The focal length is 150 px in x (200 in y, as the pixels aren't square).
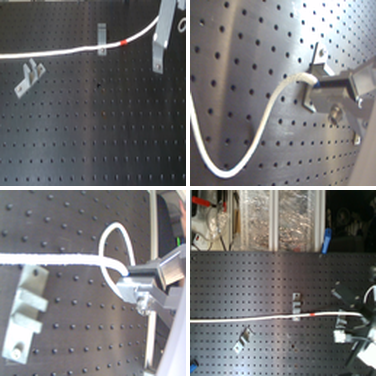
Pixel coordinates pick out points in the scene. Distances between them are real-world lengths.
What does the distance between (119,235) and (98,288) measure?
0.086 m

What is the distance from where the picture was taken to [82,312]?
0.214m

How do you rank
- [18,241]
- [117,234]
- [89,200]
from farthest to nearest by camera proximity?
[117,234] → [89,200] → [18,241]

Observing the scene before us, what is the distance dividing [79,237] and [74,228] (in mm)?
11

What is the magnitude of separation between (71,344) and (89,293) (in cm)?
6.0

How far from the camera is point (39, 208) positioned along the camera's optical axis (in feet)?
0.584

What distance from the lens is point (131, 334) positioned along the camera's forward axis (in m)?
0.278

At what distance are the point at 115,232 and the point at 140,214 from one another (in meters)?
0.092

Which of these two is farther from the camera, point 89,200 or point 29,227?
point 89,200

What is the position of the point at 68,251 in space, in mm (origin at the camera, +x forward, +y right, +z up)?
(203, -31, 31)

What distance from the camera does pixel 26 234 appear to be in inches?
6.63

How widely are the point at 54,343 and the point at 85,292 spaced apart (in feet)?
0.225

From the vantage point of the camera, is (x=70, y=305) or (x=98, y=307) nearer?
(x=70, y=305)

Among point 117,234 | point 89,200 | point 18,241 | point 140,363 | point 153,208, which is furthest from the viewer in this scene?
point 153,208

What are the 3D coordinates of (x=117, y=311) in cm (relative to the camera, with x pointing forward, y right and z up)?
(25.5, 4.3, -3.7)

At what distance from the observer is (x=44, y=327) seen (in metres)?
0.180

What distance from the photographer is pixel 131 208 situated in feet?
0.943

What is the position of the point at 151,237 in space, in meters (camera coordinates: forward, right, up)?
(0.329, 0.139, 0.079)

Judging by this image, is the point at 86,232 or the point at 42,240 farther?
the point at 86,232

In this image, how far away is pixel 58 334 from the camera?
192mm

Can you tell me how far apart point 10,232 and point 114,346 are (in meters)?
0.204

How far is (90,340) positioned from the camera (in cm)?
22.2

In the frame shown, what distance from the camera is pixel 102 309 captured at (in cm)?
23.6
